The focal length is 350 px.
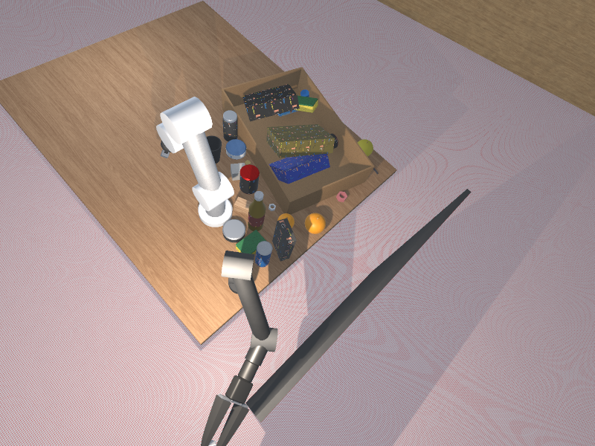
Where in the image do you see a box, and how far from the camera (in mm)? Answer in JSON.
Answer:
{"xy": [299, 166], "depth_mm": 1314}

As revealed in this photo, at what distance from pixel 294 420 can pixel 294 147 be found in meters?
1.485

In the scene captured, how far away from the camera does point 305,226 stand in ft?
4.400

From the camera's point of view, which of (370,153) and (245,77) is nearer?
(370,153)

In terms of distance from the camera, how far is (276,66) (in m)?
1.741

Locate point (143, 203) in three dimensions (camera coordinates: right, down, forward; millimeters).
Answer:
(-585, -75, 1311)

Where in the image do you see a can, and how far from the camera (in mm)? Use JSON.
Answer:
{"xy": [233, 230], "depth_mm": 1284}

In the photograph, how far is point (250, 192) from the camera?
1.382 meters

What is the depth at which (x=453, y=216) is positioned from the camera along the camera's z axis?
2647mm

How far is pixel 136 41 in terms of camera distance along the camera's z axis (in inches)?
65.48

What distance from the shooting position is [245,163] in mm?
1461

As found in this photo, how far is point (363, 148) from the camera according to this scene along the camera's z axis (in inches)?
59.76

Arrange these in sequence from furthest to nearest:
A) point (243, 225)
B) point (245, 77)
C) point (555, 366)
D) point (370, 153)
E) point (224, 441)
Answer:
1. point (555, 366)
2. point (245, 77)
3. point (370, 153)
4. point (243, 225)
5. point (224, 441)

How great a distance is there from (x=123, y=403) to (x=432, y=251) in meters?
2.127

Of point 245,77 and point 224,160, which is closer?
point 224,160

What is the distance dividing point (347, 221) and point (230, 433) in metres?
1.752

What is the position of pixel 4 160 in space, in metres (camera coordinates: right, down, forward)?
(-1.917, -0.412, 2.266)

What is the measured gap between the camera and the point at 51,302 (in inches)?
76.59

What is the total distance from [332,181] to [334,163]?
0.096 meters
